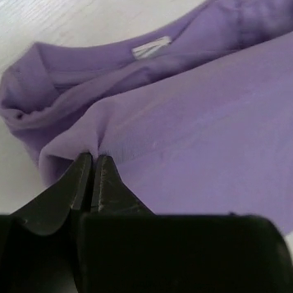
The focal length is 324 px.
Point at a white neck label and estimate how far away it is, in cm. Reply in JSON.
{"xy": [150, 48], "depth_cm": 22.0}
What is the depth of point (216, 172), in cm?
24.6
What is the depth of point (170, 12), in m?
0.22
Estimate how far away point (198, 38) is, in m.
0.23
